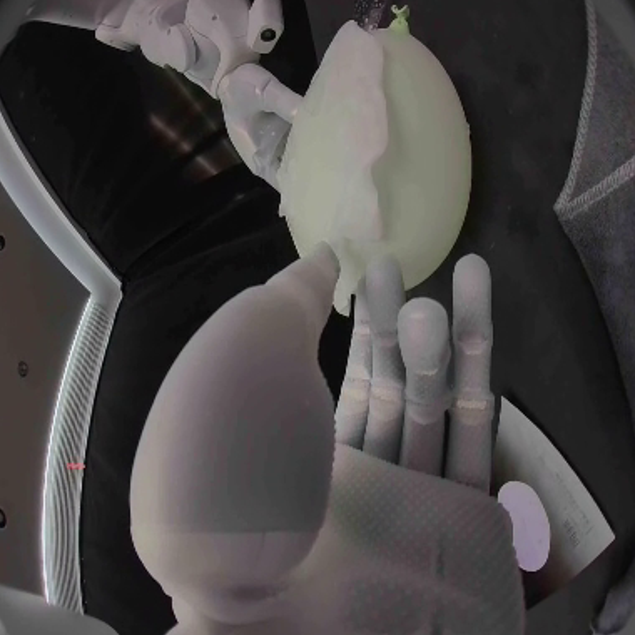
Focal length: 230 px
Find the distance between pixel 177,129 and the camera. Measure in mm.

About 734 mm

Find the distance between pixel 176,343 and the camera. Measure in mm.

About 783 mm

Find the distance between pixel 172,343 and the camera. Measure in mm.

About 789 mm

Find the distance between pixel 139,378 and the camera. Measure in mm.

About 777 mm

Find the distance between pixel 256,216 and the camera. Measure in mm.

About 918 mm

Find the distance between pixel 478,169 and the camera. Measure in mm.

About 129 mm

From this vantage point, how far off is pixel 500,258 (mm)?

About 133 mm

